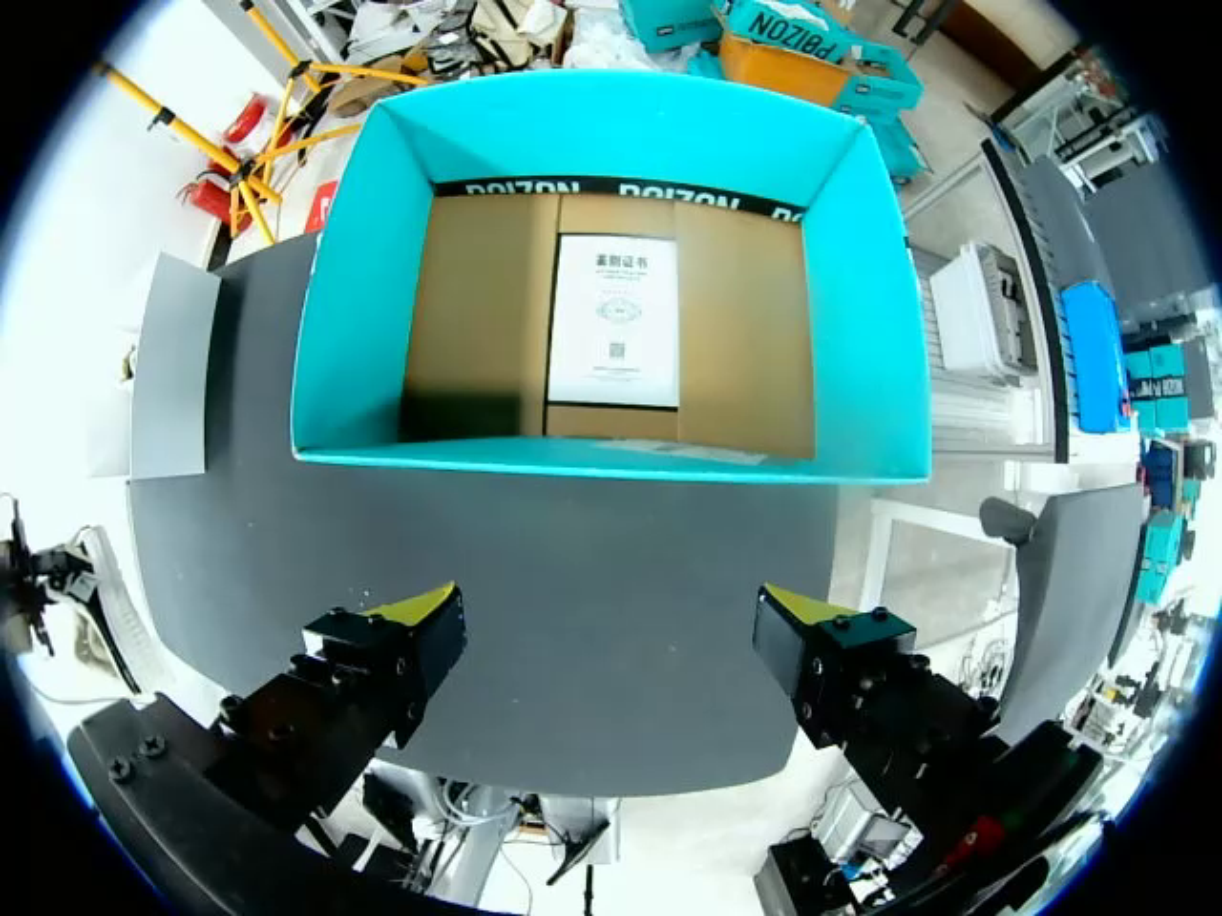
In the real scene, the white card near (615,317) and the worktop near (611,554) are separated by 211 mm, point to point.
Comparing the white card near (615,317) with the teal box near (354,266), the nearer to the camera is the teal box.
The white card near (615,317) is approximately 112 mm in width.
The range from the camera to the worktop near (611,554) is 350 mm.
